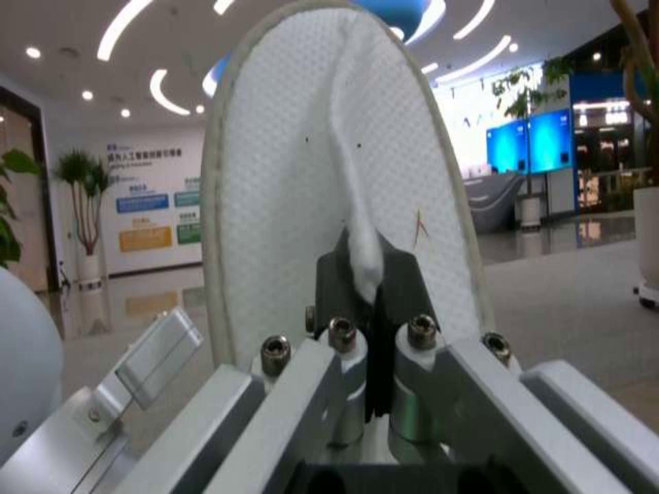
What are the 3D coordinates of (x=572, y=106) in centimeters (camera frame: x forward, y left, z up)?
(523.6, -382.3, 165.8)

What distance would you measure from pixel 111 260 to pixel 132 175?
1.082 metres

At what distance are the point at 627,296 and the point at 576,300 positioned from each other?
266mm

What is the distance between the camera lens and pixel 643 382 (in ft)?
3.635

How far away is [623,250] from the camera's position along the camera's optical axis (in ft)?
10.476

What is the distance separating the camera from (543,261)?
10.755ft

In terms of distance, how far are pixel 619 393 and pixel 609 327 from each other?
2.081ft

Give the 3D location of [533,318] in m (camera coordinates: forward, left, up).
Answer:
(1.826, -1.119, -0.302)

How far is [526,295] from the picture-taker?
227.2 cm

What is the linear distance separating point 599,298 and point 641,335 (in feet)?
1.899

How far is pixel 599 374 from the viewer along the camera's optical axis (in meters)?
1.191

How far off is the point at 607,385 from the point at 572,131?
5315mm

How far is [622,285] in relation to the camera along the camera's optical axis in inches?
85.01

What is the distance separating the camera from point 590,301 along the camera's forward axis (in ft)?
6.446

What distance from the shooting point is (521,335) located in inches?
63.81

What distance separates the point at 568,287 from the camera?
2.315 meters

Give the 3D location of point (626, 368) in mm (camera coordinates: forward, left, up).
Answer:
(1206, -1079, -340)
